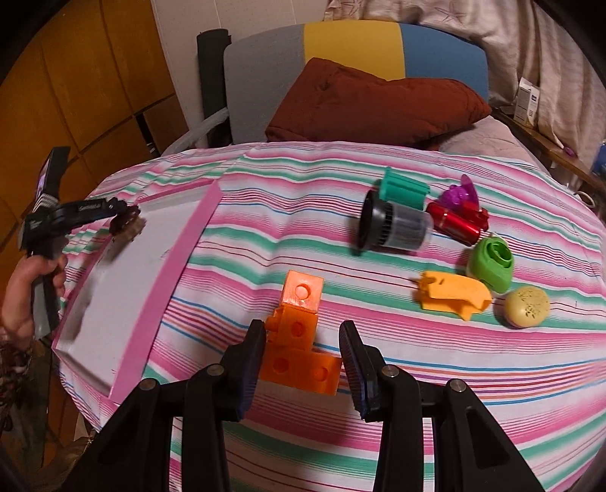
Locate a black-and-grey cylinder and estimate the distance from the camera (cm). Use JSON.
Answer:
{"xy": [394, 227], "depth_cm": 19.0}

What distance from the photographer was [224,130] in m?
0.964

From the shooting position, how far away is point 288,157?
1.217 ft

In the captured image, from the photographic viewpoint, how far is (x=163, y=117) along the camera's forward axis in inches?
38.06

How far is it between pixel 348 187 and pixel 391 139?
0.842 ft

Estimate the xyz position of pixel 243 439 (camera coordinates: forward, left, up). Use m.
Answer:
(0.129, 0.042, -0.126)

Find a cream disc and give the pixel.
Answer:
(527, 307)

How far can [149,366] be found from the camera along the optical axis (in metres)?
0.166

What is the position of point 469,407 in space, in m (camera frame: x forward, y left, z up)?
(0.051, -0.056, -0.047)

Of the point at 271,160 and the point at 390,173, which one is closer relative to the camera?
the point at 390,173

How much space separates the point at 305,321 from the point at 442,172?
34.8 centimetres

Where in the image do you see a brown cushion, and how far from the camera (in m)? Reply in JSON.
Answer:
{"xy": [371, 102], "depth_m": 0.399}

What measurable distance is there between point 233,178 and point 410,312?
0.307 metres

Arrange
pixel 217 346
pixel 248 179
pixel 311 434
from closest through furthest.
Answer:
pixel 311 434
pixel 217 346
pixel 248 179

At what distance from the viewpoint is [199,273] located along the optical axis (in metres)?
0.232

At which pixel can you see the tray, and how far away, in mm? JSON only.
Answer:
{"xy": [178, 273], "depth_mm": 226}

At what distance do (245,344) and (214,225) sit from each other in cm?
22.1

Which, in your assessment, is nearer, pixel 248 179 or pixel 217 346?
pixel 217 346

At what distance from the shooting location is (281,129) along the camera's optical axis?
49.1 cm

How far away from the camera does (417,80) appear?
1.273 feet

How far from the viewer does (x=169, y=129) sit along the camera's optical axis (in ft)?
3.457
